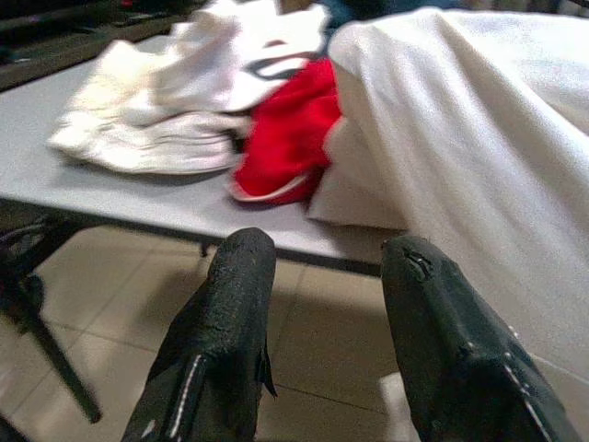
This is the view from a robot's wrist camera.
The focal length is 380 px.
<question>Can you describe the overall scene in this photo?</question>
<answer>Two dark gripper fingers reach toward a table with a pale top, where pieces of fabric are piled up. White cloth also drapes over the table's edge on the right. Below the table is a tiled floor.</answer>
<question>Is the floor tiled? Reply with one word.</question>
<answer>Yes</answer>
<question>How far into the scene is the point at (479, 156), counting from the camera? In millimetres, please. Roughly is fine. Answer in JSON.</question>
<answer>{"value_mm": 176}</answer>
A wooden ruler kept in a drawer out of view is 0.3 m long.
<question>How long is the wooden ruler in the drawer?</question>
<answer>0.3 m long</answer>
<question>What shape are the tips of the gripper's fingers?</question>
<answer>The tips of the fingers are rounded.</answer>
